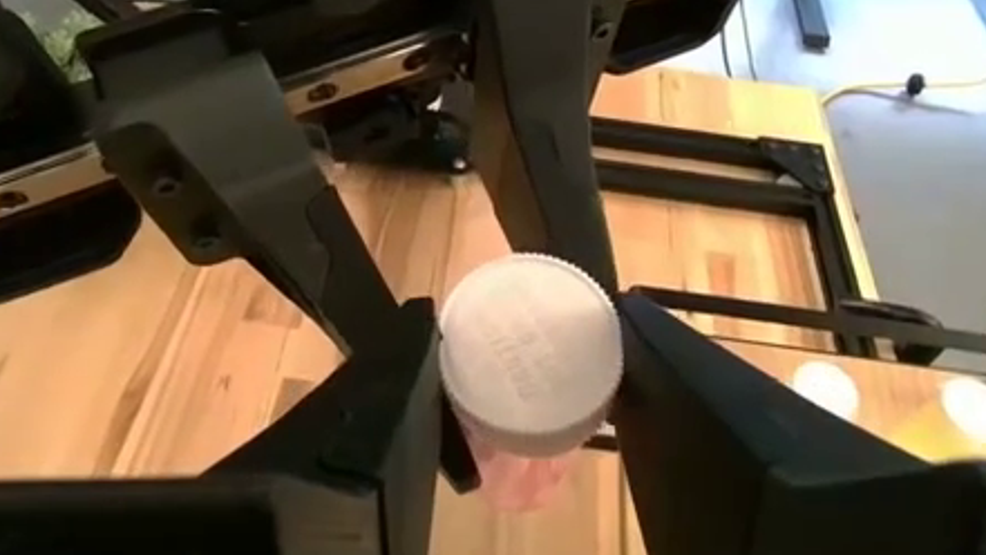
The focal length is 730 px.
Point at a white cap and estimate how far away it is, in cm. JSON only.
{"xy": [531, 347], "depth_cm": 9.7}
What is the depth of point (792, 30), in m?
2.277
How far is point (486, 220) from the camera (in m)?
0.609
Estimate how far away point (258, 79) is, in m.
0.119
